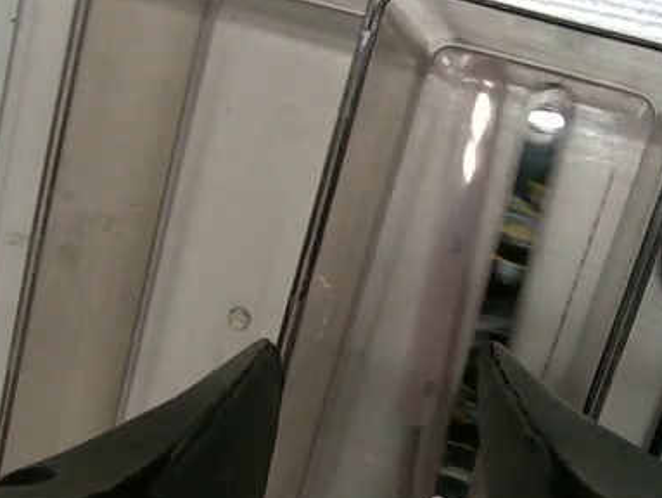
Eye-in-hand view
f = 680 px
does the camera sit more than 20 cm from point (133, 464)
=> nope
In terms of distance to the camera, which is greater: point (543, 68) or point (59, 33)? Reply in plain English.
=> Of point (543, 68) and point (59, 33), the one farther from the camera is point (59, 33).
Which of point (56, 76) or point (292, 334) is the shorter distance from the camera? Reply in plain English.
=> Of point (56, 76) and point (292, 334), the camera is closer to point (292, 334).
